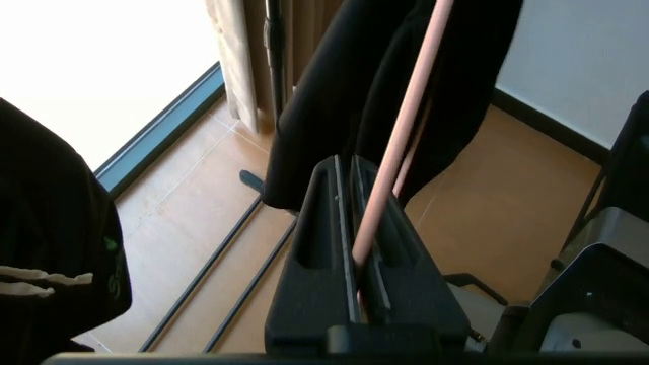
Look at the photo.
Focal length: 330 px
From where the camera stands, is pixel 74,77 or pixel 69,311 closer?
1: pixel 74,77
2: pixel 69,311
2
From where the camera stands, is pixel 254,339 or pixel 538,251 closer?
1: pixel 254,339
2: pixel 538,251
1
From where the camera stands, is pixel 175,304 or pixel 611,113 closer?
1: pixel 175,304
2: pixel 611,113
1
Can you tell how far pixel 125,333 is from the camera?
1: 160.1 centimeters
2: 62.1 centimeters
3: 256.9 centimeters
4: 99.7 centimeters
4
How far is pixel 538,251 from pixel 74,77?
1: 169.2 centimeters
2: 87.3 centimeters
1
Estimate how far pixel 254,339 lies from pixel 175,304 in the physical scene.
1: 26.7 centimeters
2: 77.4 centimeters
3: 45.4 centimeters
1
